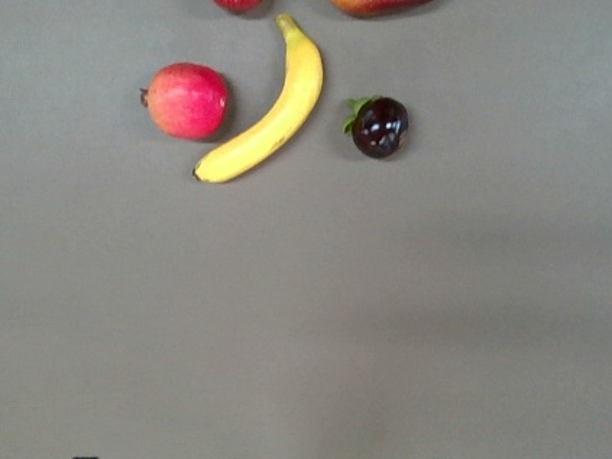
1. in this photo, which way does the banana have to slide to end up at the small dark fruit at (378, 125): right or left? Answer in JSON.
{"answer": "right"}
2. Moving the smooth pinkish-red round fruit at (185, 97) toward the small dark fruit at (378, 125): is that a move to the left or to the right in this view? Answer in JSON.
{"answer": "right"}
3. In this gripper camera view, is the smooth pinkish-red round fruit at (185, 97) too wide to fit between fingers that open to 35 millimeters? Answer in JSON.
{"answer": true}
